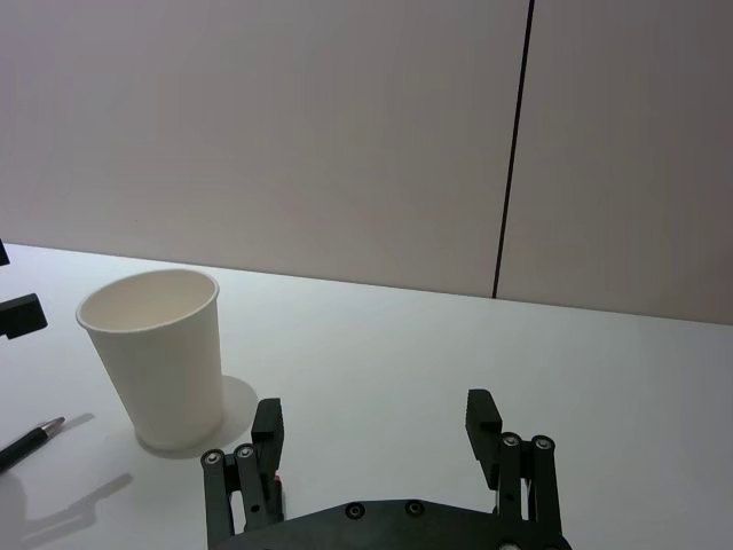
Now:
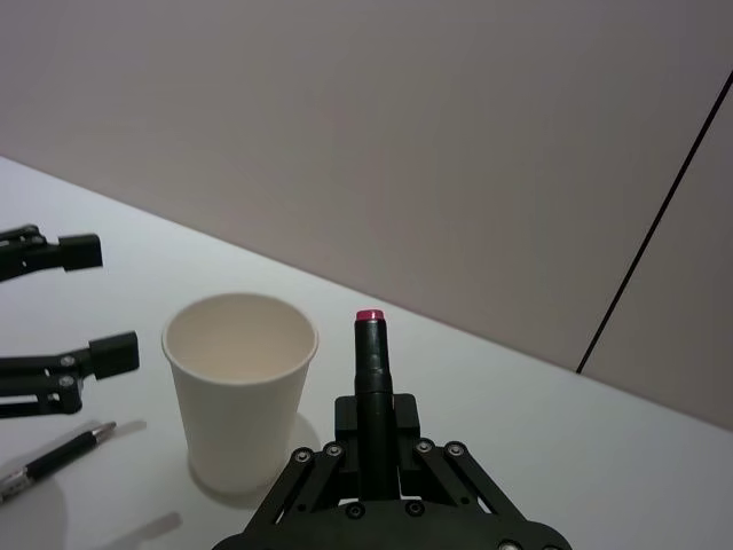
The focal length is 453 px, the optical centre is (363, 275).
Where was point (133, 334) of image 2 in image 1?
[37, 296]
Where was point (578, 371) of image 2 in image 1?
[494, 296]
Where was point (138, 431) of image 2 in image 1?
[86, 422]
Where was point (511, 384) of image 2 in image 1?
[433, 319]
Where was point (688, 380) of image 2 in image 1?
[582, 279]
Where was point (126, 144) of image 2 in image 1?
[46, 192]
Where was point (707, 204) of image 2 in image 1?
[545, 120]
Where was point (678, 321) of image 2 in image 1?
[557, 228]
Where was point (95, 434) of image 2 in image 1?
[45, 429]
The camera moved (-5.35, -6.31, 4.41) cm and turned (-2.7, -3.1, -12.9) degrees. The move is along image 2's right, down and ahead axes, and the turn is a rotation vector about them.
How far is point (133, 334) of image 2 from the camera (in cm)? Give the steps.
Match in image 1: (37, 296)
Lens distortion: small
Without the rotation = (37, 296) rotated by (2.7, 3.1, 12.9) degrees = (78, 206)
Shift in y = 206 - 334 = -128 px
Pixels from centre = 206 - 275 = -69 px
Depth = (focal length · move down - pixels from centre · move ahead) / shift = (453 · (-6.31) - (-69) · 4.41) / (-128) = (-2858.43 - (-304.29)) / (-128) = -2554.14 / (-128) = 20.0 cm
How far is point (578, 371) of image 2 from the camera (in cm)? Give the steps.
Match in image 1: (494, 296)
Lens distortion: small
Without the rotation = (494, 296) rotated by (2.7, 3.1, 12.9) degrees = (515, 307)
Shift in y = 307 - 371 = -64 px
Pixels from centre = 307 - 275 = 32 px
Depth = (focal length · move down - pixels from centre · move ahead) / shift = (453 · (-6.31) - 32 · 4.41) / (-64) = (-2858.43 - 141.12) / (-64) = -2999.55 / (-64) = 46.9 cm
